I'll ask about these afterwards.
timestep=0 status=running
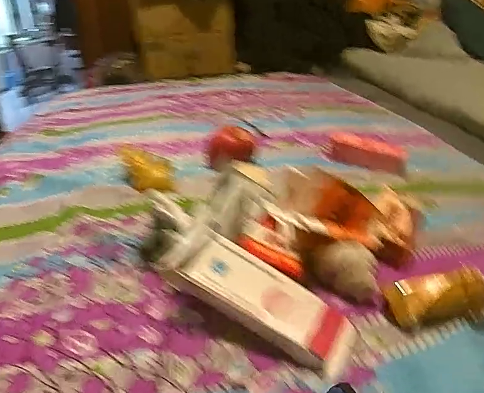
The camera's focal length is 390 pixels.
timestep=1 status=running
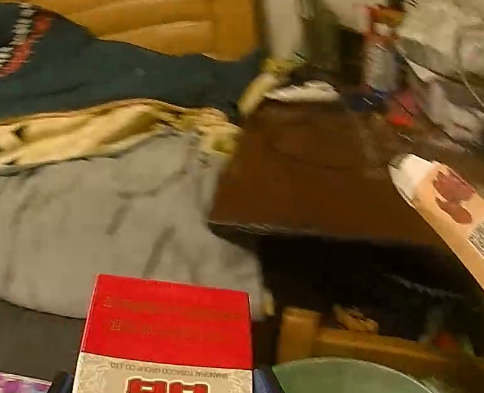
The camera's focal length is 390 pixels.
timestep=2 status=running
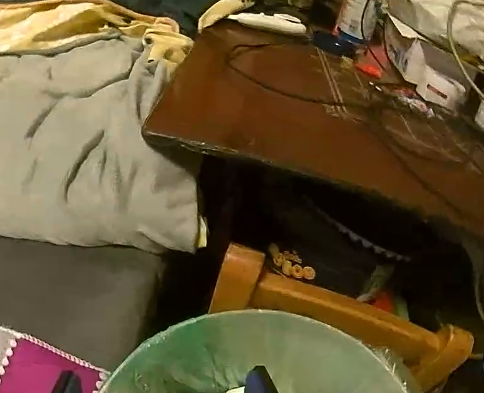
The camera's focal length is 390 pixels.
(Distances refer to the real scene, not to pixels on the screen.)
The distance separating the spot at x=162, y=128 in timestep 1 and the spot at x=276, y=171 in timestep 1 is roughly 10.0 inches.
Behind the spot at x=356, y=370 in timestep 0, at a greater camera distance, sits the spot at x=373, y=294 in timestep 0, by 2.3 inches.
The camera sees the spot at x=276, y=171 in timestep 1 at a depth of 19.7 inches.
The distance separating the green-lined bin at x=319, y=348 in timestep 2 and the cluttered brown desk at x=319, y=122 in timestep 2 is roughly 9.6 inches.
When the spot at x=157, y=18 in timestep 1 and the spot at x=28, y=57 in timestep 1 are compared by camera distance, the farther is the spot at x=157, y=18 in timestep 1.
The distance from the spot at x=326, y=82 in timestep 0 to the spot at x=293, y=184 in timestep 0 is 42.0 inches.
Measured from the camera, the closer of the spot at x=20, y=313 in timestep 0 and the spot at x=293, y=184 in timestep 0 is the spot at x=20, y=313 in timestep 0.
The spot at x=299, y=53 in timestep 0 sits 69.5 inches from the camera.
